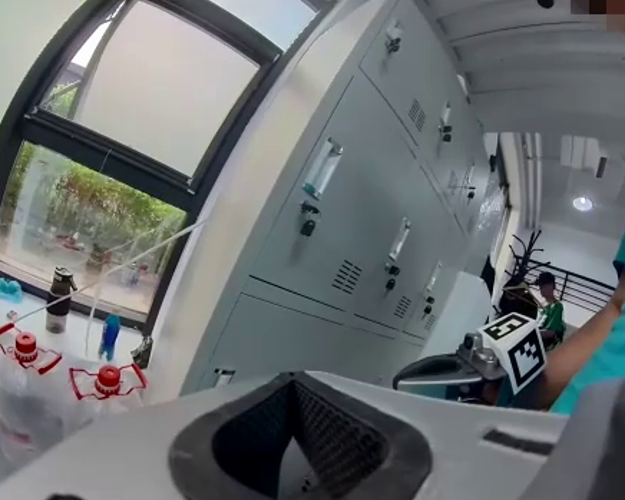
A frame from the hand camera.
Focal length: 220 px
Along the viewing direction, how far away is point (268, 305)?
14.3 inches
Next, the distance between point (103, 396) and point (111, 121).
42.7 inches
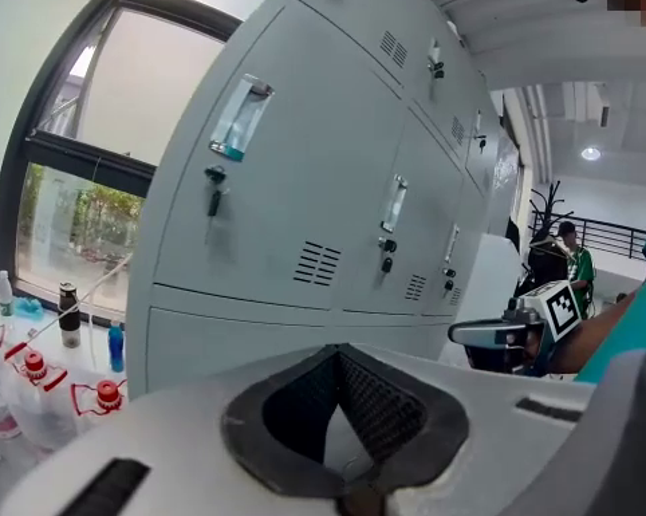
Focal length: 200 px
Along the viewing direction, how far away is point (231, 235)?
9.3 inches
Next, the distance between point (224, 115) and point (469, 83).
29.9 inches
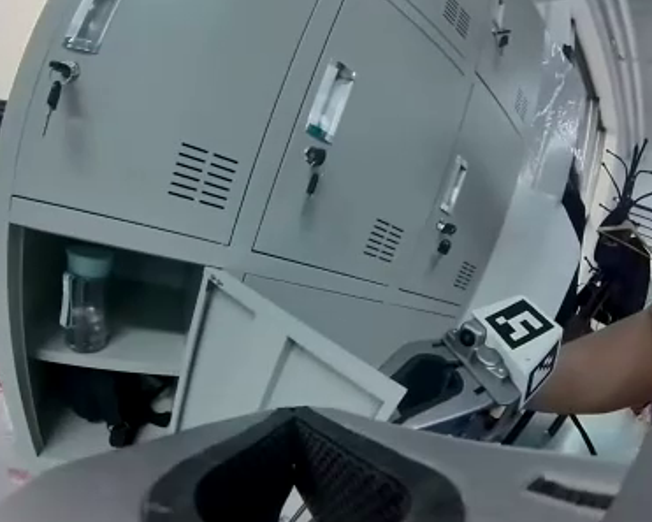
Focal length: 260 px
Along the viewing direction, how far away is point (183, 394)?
13.2 inches
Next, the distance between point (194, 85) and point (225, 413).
15.2 inches
